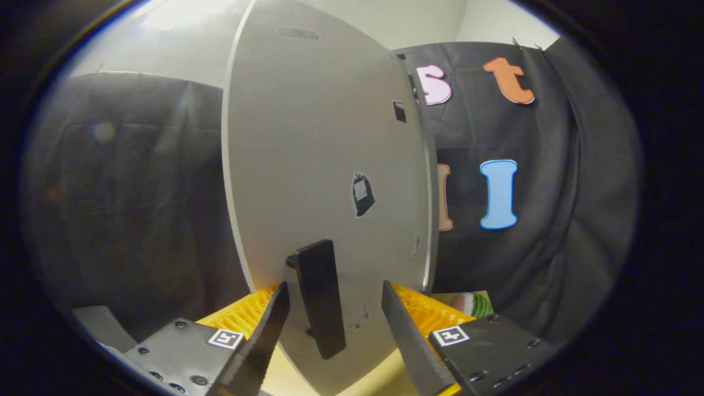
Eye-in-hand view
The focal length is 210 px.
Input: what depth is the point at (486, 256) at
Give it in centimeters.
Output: approximately 63.0 cm
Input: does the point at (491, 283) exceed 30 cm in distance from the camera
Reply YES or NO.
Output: YES
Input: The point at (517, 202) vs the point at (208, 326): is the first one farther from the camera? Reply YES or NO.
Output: YES
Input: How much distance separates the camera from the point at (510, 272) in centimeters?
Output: approximately 58.5 cm
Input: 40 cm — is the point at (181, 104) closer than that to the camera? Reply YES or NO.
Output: NO
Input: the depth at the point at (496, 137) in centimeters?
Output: approximately 54.5 cm
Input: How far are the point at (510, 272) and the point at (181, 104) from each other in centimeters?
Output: approximately 157.8 cm
